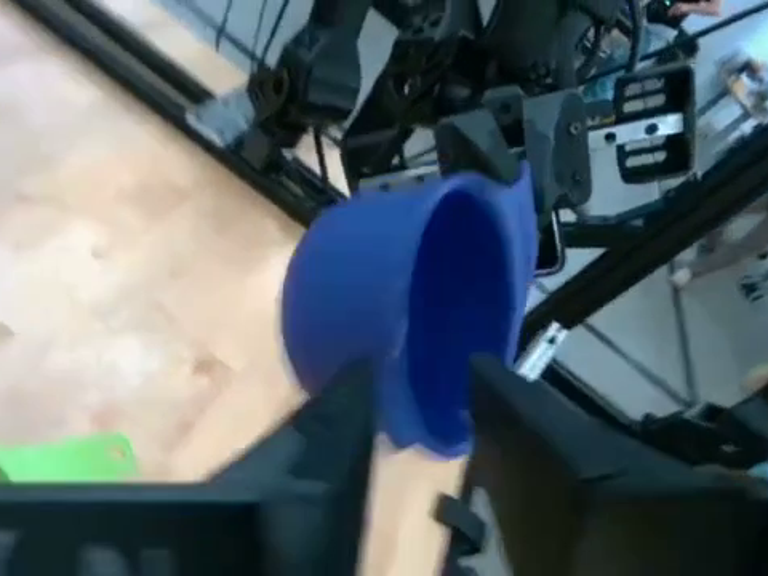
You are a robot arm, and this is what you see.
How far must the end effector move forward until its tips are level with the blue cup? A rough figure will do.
34 millimetres.

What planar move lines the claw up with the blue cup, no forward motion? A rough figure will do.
Left 7 millimetres / up 22 millimetres.

